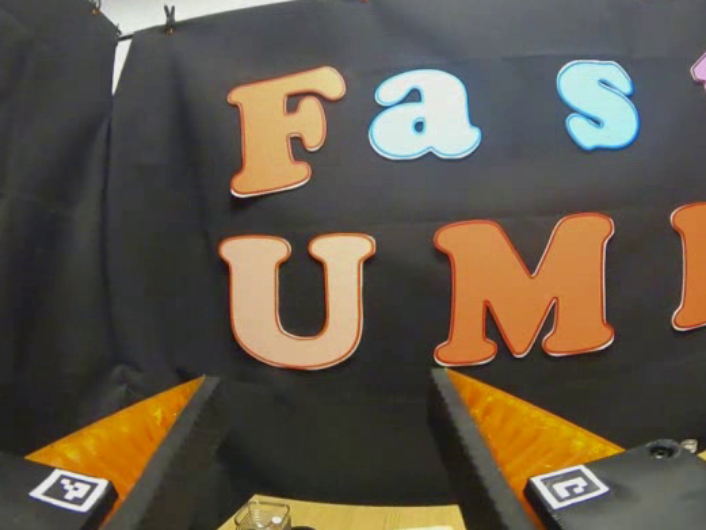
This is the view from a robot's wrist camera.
Q1. The point at (519, 263): more than 110 centimetres from the lens or not?
A1. no

Q2. does the point at (427, 343) sit further than 36 centimetres away from the lens
A2. yes

Q3. So how far away from us is the point at (283, 84) in this picture? Measure in cm. Roughly is fine. Write numbers in words.
A3. eighty-eight centimetres

Q4. please estimate depth for the point at (157, 80)
Measure in cm. Roughly is fine. Write numbers in words.
A4. ninety-one centimetres

Q5. Please estimate how far the point at (283, 84) lies from the point at (313, 446). Measure in cm. Roughly is fine. Write numbers in words.
A5. ninety centimetres

